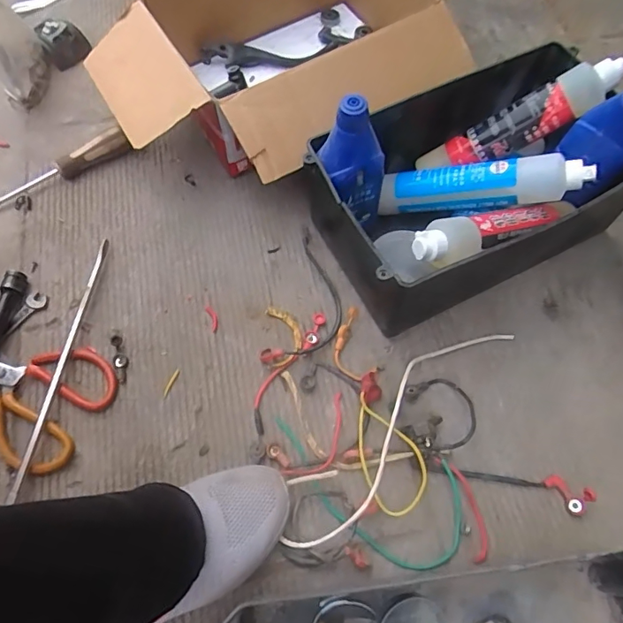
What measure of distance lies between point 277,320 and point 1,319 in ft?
1.049

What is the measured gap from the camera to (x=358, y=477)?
0.517m

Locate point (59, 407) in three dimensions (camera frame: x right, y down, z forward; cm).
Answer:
(-27.6, 10.5, 54.6)

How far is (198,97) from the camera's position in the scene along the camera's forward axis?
56.1 centimetres

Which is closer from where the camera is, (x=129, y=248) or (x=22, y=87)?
(x=129, y=248)

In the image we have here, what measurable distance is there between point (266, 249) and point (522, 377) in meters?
0.340

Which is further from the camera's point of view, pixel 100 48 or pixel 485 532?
pixel 100 48

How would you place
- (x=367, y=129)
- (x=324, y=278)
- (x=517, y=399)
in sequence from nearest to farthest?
(x=367, y=129) < (x=517, y=399) < (x=324, y=278)

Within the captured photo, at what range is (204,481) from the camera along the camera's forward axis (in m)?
0.478

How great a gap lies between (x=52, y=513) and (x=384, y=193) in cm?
49.1

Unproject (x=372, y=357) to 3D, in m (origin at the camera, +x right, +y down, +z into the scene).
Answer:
(0.070, 0.053, 0.576)

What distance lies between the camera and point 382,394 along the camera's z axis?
0.556 meters

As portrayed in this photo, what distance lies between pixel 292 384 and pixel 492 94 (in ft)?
1.414

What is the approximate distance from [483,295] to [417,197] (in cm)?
14.3

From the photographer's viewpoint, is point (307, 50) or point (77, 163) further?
point (307, 50)

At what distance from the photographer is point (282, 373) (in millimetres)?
558

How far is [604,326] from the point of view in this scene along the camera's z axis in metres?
0.584

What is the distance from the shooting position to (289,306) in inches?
23.60

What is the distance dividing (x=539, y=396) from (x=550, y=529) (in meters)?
0.135

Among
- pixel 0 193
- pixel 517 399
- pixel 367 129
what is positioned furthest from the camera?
pixel 0 193

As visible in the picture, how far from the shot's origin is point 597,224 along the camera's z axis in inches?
23.30

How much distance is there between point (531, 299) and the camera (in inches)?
23.53

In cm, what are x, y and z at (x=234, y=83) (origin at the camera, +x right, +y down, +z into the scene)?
(-10.2, -30.2, 65.5)
